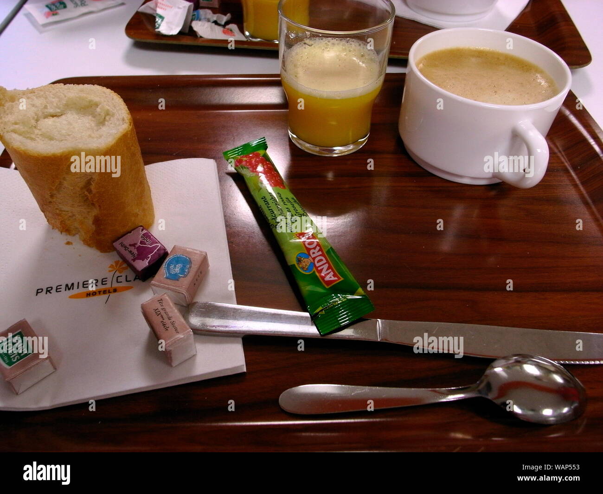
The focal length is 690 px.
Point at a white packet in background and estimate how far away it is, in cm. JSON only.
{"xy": [216, 30], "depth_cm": 49.3}
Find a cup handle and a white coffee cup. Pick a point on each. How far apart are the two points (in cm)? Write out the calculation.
Cup handle: at (532, 150), depth ≈ 34.9 cm
White coffee cup: at (478, 123), depth ≈ 35.9 cm
Difference in the image plane ≈ 2.9 cm
Depth difference = 35.9 − 34.9 = 1.0 cm
Distance = √(difference in the image plane² + depth difference²) = √(2.9² + 1.0²) = 3.1 cm
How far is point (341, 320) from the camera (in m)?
0.322
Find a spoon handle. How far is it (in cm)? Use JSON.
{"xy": [363, 397], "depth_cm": 30.0}
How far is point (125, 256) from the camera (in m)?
0.338
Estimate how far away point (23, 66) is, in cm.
49.3
